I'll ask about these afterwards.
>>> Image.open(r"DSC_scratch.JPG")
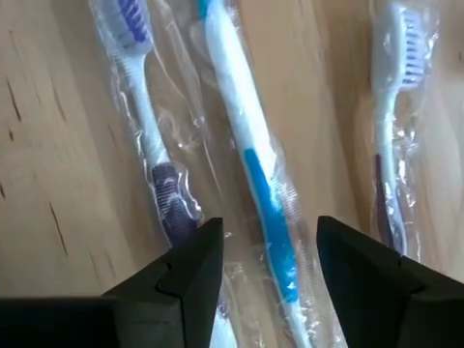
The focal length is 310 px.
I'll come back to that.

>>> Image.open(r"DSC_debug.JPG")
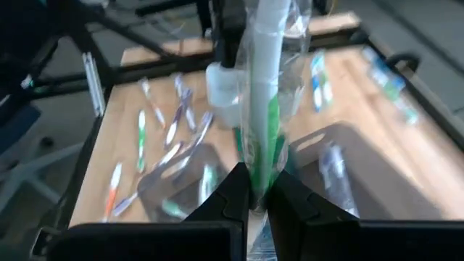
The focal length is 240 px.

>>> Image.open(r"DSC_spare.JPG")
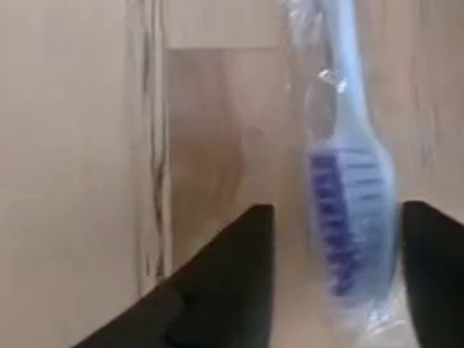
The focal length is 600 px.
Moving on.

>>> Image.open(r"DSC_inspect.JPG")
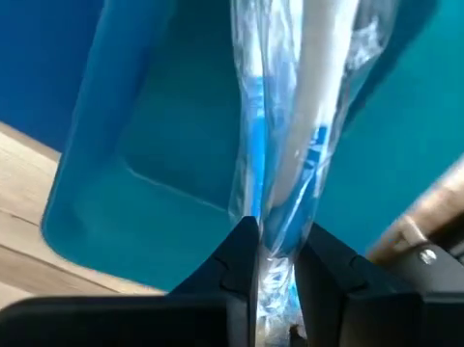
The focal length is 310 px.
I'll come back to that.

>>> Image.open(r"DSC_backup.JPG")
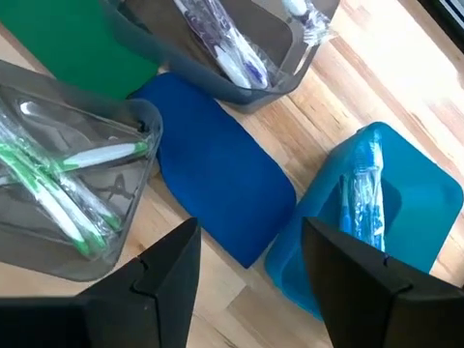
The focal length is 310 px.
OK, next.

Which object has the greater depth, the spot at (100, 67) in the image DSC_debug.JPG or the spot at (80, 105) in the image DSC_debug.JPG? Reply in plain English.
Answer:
The farther one is the spot at (80, 105) in the image DSC_debug.JPG.
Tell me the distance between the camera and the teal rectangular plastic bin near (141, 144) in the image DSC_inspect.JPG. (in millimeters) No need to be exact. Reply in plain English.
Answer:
About 180mm.
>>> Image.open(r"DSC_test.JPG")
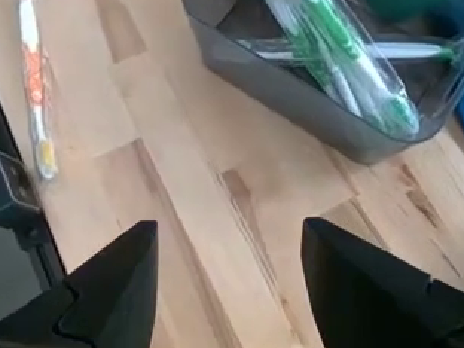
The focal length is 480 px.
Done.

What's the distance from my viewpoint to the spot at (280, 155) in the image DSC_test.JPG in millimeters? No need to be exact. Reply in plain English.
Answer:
It's roughly 390mm from the lens.
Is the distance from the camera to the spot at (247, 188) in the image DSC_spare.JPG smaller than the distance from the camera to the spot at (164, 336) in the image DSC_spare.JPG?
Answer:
nope
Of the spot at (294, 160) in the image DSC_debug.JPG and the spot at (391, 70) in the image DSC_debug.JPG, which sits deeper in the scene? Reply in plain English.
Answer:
The spot at (391, 70) in the image DSC_debug.JPG is further.
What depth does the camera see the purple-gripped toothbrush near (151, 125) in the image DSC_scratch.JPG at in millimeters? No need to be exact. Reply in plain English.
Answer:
Depth: 112mm.
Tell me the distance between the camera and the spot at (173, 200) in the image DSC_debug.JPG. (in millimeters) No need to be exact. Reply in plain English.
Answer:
The spot at (173, 200) in the image DSC_debug.JPG sits about 423mm away.
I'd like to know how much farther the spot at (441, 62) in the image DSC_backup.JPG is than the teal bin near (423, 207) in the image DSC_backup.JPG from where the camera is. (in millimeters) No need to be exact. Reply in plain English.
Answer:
61mm more distance.
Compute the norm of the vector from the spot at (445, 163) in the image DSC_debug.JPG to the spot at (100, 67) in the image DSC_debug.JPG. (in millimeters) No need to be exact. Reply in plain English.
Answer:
Looks like 792mm.
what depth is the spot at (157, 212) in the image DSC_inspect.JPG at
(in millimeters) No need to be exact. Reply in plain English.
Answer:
I'd estimate 184mm.
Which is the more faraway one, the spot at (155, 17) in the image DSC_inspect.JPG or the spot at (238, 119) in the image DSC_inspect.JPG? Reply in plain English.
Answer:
The spot at (238, 119) in the image DSC_inspect.JPG, by depth.
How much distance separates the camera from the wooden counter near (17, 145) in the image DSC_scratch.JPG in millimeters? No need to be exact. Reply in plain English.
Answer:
Approximately 108mm.
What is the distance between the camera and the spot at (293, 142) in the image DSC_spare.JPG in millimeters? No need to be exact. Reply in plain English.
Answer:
The spot at (293, 142) in the image DSC_spare.JPG sits about 116mm away.
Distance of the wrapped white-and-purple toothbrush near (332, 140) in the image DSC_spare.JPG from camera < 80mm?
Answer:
nope
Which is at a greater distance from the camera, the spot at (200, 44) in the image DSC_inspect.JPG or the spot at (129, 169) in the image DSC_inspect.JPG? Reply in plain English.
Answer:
The spot at (129, 169) in the image DSC_inspect.JPG is farther.
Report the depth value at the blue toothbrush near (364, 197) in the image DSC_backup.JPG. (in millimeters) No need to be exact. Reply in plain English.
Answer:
The depth is 307mm.
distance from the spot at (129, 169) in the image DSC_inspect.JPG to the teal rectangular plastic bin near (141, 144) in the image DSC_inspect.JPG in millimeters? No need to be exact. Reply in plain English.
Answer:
My estimate is 19mm.
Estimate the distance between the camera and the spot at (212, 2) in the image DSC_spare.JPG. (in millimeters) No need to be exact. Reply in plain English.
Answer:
The spot at (212, 2) in the image DSC_spare.JPG sits about 116mm away.
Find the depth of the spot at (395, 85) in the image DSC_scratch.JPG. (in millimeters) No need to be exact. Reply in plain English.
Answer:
Looks like 118mm.
